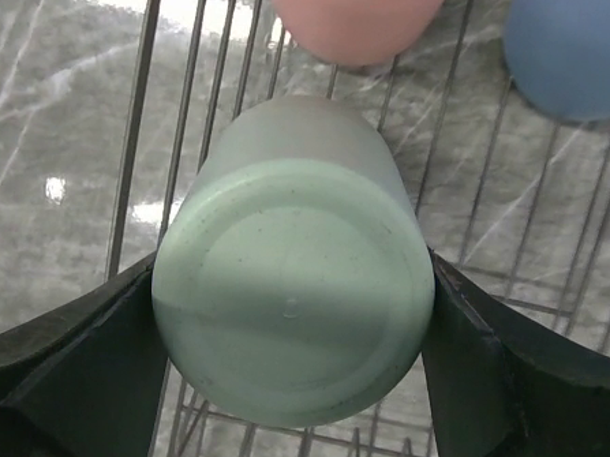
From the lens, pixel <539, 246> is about 31.6 centimetres away.
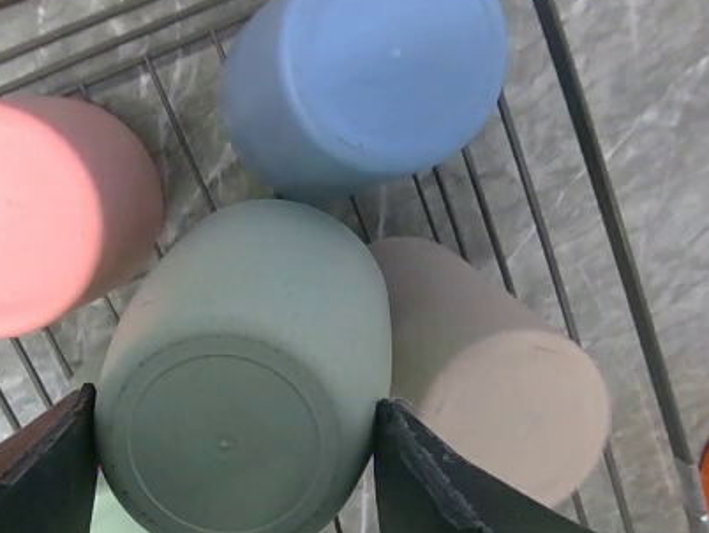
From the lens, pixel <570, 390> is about 20.7 centimetres away.
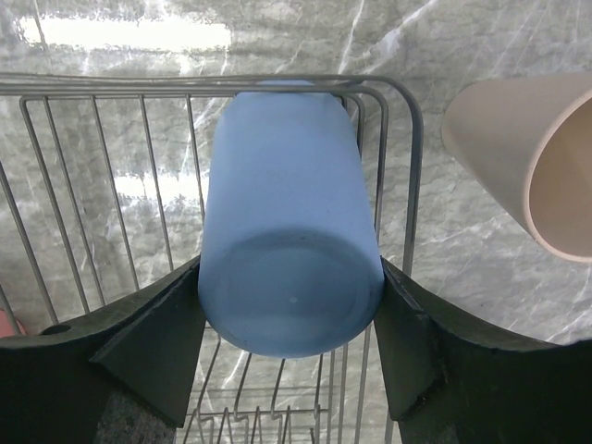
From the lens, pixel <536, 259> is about 32.5 centimetres away.
